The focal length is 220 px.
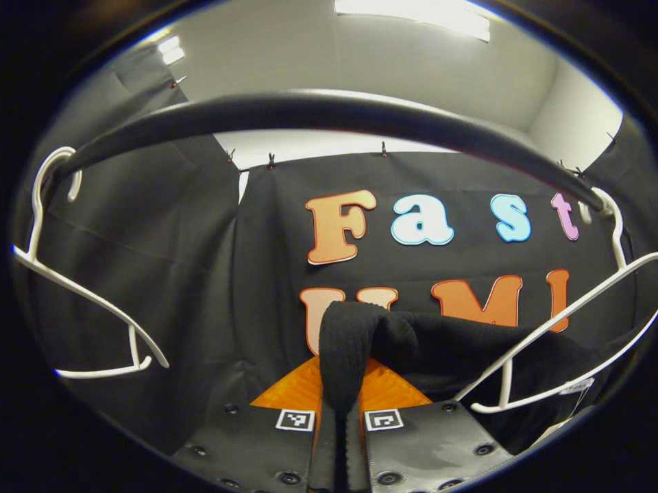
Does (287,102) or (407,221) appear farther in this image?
(407,221)

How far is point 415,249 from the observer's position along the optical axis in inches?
28.56

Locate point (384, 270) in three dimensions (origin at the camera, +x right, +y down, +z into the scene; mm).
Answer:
(189, 91, 723)

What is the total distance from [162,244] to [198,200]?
27.1 cm

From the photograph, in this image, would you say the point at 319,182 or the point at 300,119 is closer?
the point at 300,119

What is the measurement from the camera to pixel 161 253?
0.51 m

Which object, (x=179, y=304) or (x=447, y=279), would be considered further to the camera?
(x=447, y=279)

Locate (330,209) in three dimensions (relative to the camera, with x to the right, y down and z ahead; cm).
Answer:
(0.3, -17.4, 88.7)

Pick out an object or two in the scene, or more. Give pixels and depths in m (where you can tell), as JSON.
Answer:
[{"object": "black clothes rail", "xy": [314, 109], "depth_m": 0.062}, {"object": "white hanger", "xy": [582, 305]}, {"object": "black garment", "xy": [452, 343]}]

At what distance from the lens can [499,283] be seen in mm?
578

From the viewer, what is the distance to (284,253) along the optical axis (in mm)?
857

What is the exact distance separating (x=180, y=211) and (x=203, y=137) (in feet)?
1.32

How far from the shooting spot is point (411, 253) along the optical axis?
0.72m

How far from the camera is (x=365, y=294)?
0.70 meters

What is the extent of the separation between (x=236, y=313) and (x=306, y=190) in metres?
0.66

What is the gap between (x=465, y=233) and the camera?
697 mm

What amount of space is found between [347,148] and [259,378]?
50.30 inches

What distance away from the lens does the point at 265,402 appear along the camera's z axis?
6.5 cm
